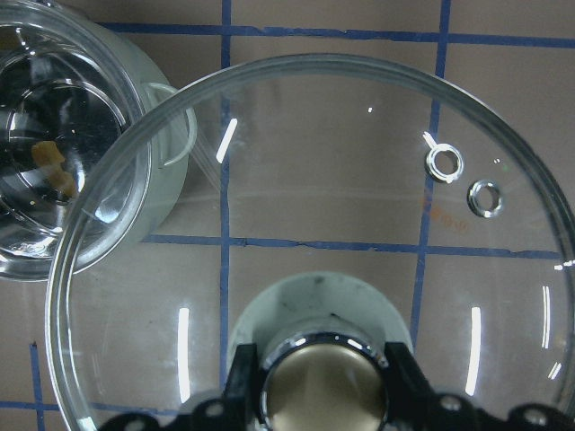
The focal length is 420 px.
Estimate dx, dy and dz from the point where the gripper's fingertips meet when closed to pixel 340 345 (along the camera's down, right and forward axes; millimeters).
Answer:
(-16, 4, -27)

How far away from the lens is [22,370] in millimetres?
544

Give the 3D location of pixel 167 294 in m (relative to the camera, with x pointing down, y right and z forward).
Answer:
(0.098, -0.151, 0.519)

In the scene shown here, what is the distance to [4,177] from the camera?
44.5 centimetres

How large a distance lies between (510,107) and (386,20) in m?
0.170

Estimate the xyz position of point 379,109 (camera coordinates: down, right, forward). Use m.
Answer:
(-0.116, 0.098, 0.455)

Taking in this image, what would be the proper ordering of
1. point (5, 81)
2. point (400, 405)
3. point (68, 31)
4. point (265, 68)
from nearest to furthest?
point (400, 405) → point (265, 68) → point (68, 31) → point (5, 81)

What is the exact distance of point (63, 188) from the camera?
45.7cm

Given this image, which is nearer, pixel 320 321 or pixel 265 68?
pixel 320 321

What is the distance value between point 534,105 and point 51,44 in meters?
0.507

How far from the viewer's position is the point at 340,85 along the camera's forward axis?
1.465ft

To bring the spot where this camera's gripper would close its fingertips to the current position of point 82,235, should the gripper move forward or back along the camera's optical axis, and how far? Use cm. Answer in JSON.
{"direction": "forward", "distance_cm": 2.9}

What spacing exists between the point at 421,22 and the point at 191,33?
0.824 feet

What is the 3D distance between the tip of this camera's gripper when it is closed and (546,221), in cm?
12.4

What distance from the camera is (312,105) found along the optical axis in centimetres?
45.5

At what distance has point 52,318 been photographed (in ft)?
0.625

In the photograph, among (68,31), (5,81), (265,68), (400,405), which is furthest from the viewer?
(5,81)

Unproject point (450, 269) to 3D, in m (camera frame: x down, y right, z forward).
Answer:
(0.066, 0.195, 0.507)

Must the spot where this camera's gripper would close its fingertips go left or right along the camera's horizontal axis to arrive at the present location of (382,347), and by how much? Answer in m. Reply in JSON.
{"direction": "right", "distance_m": 0.022}

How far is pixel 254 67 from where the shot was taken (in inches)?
7.25

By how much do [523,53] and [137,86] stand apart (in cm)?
40.4

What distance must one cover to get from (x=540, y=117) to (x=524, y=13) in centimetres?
11.4

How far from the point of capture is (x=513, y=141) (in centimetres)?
18.4

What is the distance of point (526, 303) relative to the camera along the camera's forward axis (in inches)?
17.78

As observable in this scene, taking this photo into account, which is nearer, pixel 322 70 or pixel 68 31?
pixel 322 70

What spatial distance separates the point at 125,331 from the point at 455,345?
0.409m

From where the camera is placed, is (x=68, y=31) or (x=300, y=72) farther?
(x=68, y=31)
